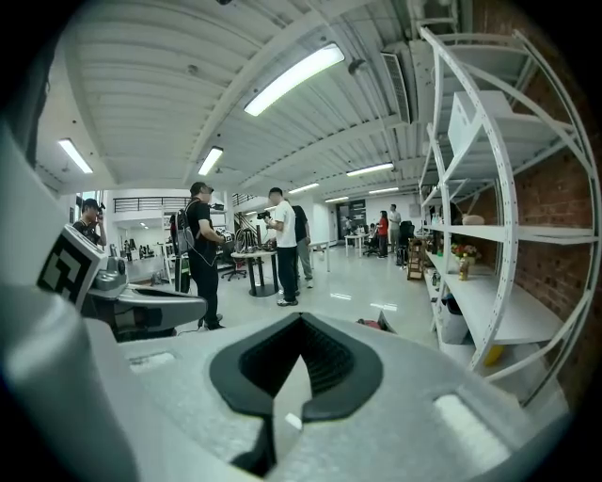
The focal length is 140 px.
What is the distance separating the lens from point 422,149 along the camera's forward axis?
2.55 meters

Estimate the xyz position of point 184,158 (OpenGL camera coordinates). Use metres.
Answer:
(-2.565, 1.812, -2.300)

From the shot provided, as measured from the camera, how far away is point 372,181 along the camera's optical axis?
4.80m

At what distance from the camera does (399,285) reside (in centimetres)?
215.1

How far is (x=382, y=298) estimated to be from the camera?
1.82m

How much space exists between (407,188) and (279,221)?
551.4cm

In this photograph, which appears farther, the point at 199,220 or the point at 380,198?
the point at 380,198

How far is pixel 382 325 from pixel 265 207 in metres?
5.10

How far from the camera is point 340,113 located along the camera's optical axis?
1791 mm

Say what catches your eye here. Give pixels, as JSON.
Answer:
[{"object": "vacuum", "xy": [371, 324]}]

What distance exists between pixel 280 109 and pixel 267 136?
2.343 feet

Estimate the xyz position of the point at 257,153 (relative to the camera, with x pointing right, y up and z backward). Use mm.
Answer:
(-1029, 1991, -2838)

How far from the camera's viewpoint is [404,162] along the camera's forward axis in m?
3.26

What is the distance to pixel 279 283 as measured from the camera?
279.5cm

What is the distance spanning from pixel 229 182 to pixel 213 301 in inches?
159.93

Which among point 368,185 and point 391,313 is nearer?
point 391,313

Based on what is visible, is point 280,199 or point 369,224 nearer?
point 280,199

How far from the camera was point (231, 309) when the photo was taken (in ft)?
5.91
